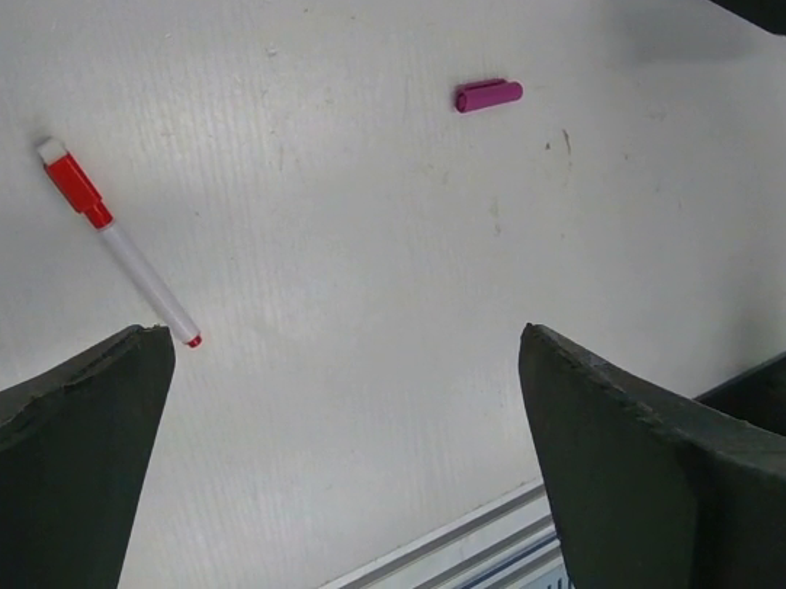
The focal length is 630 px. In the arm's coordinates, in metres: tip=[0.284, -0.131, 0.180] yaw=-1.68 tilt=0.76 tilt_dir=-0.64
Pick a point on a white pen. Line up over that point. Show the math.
White pen: pixel (70, 181)
Spot straight below the gripper: (192, 207)
Error right in the image ≈ -0.052 m
Error up in the image ≈ 0.017 m
Image right, in the arm's axes = (cos(yaw), sin(yaw)) = (cos(-1.68), sin(-1.68)) = (-0.109, -0.994)
Image up, in the arm's axes = (-sin(yaw), cos(yaw)) = (0.994, -0.109)
Move = error right × image right + error up × image up = -0.052 × (-0.109, -0.994) + 0.017 × (0.994, -0.109) = (0.023, 0.050) m
Target = tip + move = (0.284, -0.131) + (0.023, 0.050) = (0.307, -0.081) m
Length of the move = √(0.023² + 0.050²) = 0.055 m
Lined up to begin with (within 0.02 m)? 0.055 ≥ 0.02, so no
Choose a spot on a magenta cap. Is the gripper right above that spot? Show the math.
Magenta cap: pixel (490, 93)
Spot straight below the gripper: (192, 207)
Error right in the image ≈ 0.165 m
Error up in the image ≈ 0.051 m
Image right, in the arm's axes = (cos(yaw), sin(yaw)) = (cos(-1.68), sin(-1.68)) = (-0.109, -0.994)
Image up, in the arm's axes = (-sin(yaw), cos(yaw)) = (0.994, -0.109)
Move = error right × image right + error up × image up = 0.165 × (-0.109, -0.994) + 0.051 × (0.994, -0.109) = (0.033, -0.170) m
Target = tip + move = (0.284, -0.131) + (0.033, -0.170) = (0.317, -0.301) m
Length of the move = √(0.033² + (-0.170)²) = 0.173 m
Lined up (within 0.02 m)? 0.173 ≥ 0.02, so no
